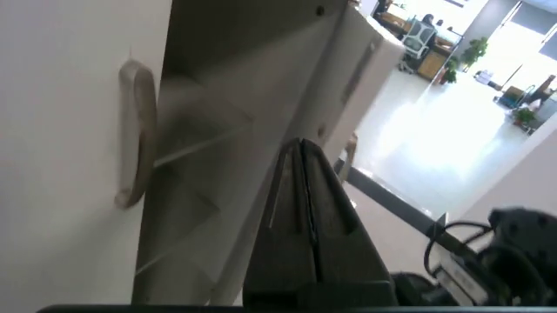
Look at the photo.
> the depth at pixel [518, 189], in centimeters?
117.1
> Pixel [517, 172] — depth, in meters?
1.167
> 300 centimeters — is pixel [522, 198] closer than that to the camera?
Yes
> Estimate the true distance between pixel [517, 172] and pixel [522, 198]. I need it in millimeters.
110
